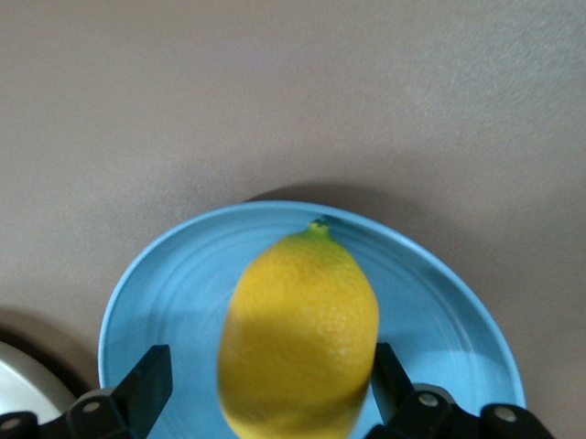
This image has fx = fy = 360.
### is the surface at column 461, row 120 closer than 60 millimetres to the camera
nope

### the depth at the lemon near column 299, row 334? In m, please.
0.120

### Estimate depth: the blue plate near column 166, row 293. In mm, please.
189

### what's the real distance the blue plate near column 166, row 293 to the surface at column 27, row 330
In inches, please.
5.1

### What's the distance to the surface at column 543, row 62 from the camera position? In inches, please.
5.4

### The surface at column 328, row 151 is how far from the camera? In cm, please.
16.5

